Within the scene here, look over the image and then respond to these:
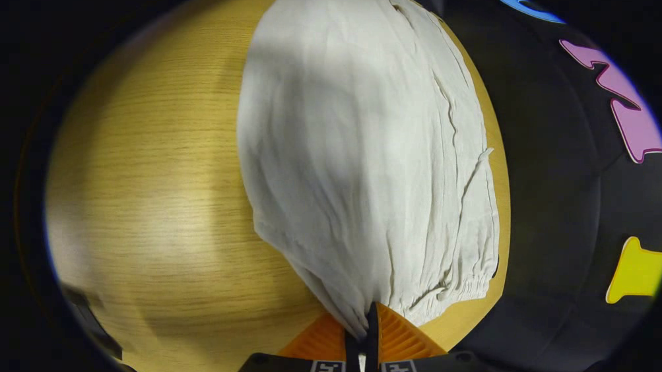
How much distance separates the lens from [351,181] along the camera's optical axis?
14.1 cm

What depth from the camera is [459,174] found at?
0.213 m

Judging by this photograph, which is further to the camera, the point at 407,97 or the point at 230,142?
the point at 407,97

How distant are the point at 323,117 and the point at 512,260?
1.755 feet

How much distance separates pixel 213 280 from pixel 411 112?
22.3 centimetres

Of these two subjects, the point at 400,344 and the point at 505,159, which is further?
the point at 505,159

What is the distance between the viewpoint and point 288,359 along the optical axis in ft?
0.185

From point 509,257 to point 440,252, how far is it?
38.1 cm

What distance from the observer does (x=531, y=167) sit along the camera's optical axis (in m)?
0.305

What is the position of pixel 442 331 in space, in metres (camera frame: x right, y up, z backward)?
(0.146, -0.221, -0.189)

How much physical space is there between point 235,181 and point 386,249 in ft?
0.380

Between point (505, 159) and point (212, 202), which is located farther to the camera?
point (505, 159)

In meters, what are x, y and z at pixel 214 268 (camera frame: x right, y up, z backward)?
(-0.069, -0.051, -0.100)

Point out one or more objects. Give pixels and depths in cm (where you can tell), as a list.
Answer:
- wooden table (153, 187)
- trousers (358, 147): 14.8 cm

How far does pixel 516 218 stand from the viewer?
0.342 metres

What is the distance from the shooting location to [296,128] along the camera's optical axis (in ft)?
0.422

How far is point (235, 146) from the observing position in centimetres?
11.6

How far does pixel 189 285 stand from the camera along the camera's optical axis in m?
0.089
